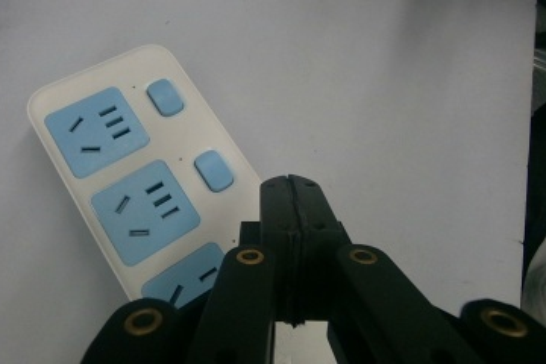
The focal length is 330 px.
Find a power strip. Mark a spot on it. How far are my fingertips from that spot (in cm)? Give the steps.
Where the fingertips would meet: pixel (284, 204), depth ≈ 11.4 cm
Power strip: pixel (158, 176), depth ≈ 14.0 cm
Ahead = object depth − fingertip depth = 14.0 − 11.4 = 2.6 cm
Right of the fingertips ≈ -5.1 cm
Down from the fingertips ≈ -1.0 cm
Distance = √(ahead² + right² + down²) = √(2.6² + (-5.1)² + (-1.0)²) = 5.8 cm
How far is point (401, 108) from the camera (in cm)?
20.6
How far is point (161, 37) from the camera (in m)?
0.198
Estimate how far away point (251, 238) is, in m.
0.082
